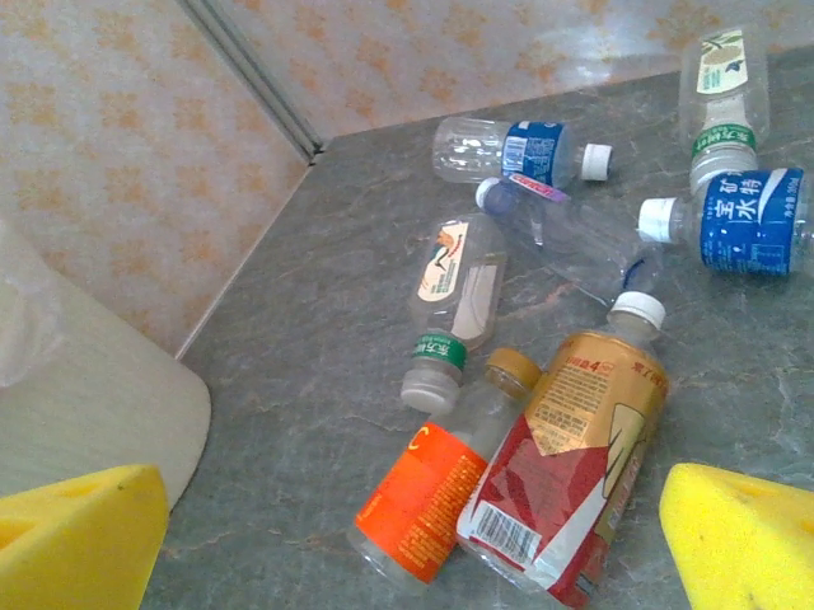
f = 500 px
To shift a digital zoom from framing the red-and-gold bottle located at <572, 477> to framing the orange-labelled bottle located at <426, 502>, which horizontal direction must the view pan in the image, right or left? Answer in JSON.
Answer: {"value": "left"}
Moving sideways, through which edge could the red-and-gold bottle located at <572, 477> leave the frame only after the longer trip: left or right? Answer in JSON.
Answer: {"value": "left"}
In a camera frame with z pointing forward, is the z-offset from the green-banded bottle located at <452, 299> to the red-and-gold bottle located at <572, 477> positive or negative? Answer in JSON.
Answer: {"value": "negative"}
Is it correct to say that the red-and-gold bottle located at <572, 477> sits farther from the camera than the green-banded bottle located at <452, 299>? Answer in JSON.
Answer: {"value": "no"}
